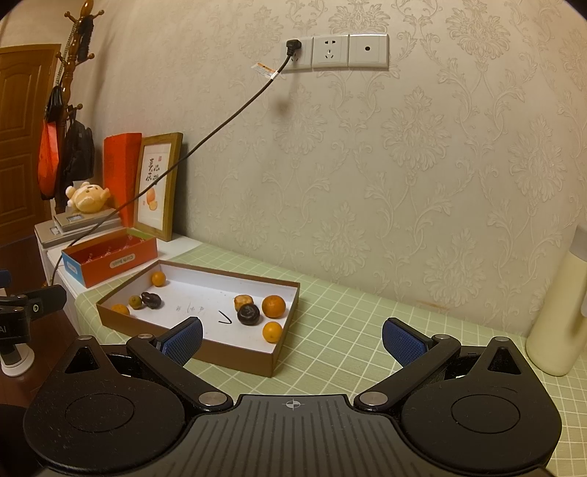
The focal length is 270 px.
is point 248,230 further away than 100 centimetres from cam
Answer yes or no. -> no
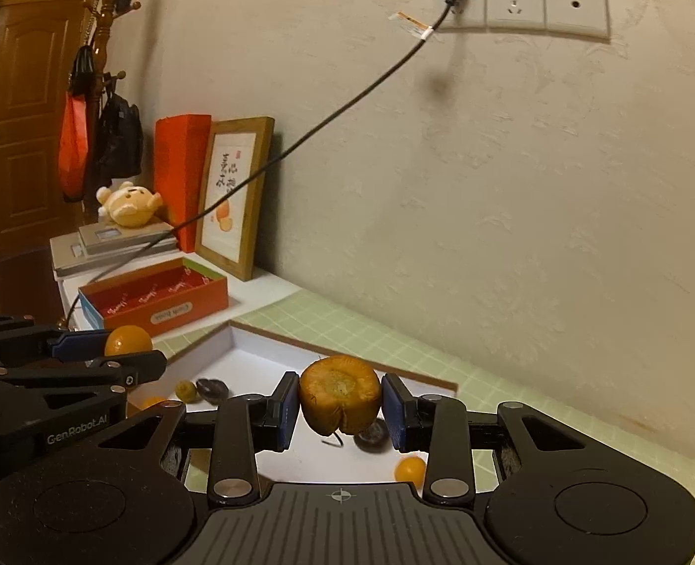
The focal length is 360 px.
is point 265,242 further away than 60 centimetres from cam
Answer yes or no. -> yes
